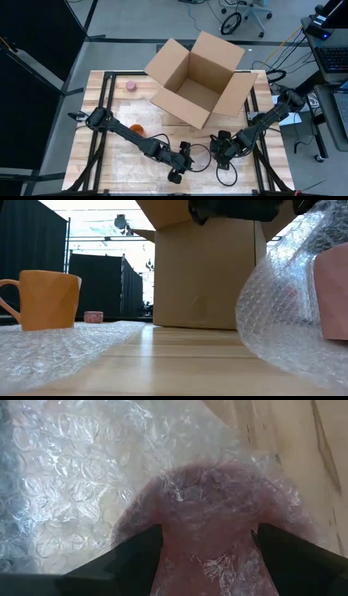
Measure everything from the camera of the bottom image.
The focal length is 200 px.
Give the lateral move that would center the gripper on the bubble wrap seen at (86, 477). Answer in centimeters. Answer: left by 10.3
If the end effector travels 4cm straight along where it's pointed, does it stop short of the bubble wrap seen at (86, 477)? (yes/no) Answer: Yes.
